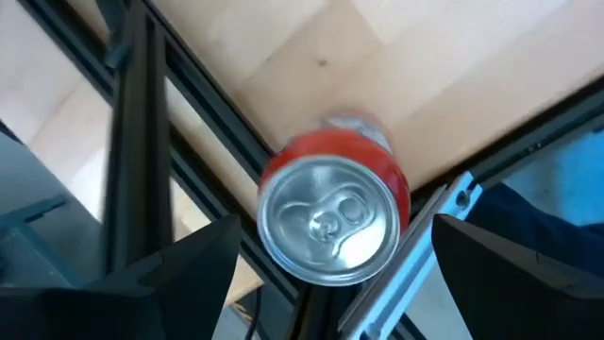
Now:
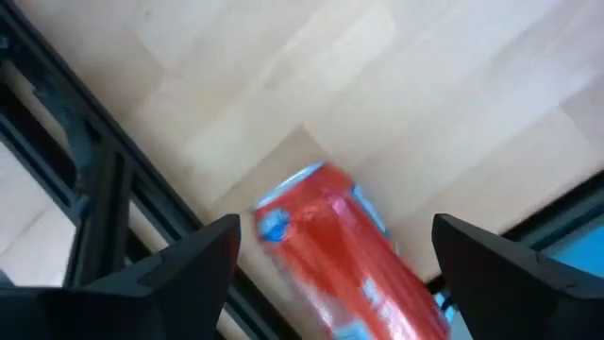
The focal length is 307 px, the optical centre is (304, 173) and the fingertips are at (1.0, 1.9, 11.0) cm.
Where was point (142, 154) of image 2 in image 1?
[170, 25]
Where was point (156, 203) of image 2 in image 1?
[189, 76]
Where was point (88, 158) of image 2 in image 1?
[118, 17]
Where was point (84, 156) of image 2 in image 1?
[114, 16]
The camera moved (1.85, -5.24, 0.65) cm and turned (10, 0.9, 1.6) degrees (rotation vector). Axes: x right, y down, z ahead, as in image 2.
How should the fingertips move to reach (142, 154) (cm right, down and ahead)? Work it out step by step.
Same point in image 1: (170, 25)
Lens distortion: small
Without the rotation = (170, 25) rotated by (-10, -0.9, -1.6) degrees = (170, 89)
Disparity in y = 89 − 154 = -65 px
Pixels from centre = 89 − 173 = -84 px
Depth = (focal length × move down − pixels from centre × move ahead) / disparity = (307 × (-5.24) − (-84) × 0.65) / (-65) = (-1608.68 − (-54.6)) / (-65) = -1554.08 / (-65) = 23.9 cm
Right of the camera = (x − centre x) × depth / focal length = (142 − 304) × 23.9 / 307 = -12.6 cm
Down from the camera = (y − centre y) × depth / focal length = (154 − 173) × 23.9 / 307 = -1.5 cm
From the fingertips = (right, down, depth) − fingertips = (-12.6, -1.5, 23.9) − (1.0, 1.9, 11.0) = (-13.6, -3.4, 12.9) cm
Between the fingers? no
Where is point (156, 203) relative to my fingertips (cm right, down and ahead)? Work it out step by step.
Same point in image 1: (189, 76)
Lens distortion: small
Without the rotation = (189, 76) rotated by (-10, -0.9, -1.6) degrees = (186, 135)
Disparity in y = 135 − 203 = -68 px
Pixels from centre = 135 − 173 = -38 px
Depth = (focal length × move down − pixels from centre × move ahead) / disparity = (307 × (-5.24) − (-38) × 0.65) / (-68) = (-1608.68 − (-24.7)) / (-68) = -1583.98 / (-68) = 23.3 cm
Right of the camera = (x − centre x) × depth / focal length = (156 − 304) × 23.3 / 307 = -11.2 cm
Down from the camera = (y − centre y) × depth / focal length = (203 − 173) × 23.3 / 307 = 2.3 cm
From the fingertips = (right, down, depth) − fingertips = (-11.2, 2.3, 23.3) − (1.0, 1.9, 11.0) = (-12.2, 0.4, 12.3) cm
Between the fingers? no
